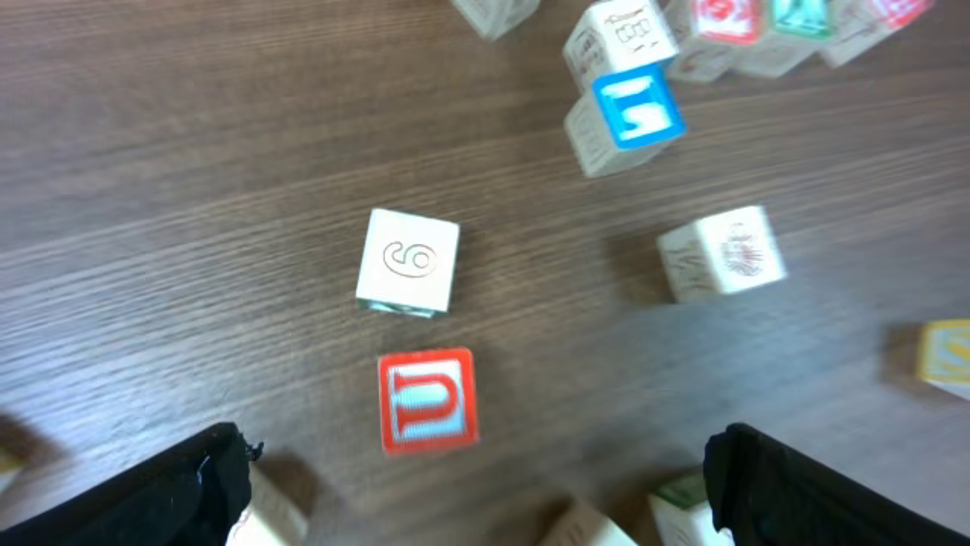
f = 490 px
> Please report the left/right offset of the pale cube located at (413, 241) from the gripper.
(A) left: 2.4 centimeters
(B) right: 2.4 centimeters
(A)
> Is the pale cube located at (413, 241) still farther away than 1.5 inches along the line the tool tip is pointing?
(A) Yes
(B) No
(A)
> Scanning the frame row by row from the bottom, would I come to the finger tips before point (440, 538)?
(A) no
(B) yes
(A)
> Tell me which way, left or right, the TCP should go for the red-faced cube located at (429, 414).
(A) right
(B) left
(B)
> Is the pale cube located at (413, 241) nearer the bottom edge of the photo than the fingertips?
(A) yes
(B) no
(B)
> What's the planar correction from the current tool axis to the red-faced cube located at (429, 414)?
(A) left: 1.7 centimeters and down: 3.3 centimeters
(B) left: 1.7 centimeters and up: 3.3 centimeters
(A)
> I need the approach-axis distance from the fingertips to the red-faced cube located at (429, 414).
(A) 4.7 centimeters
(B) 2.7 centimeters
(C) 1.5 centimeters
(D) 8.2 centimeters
(A)
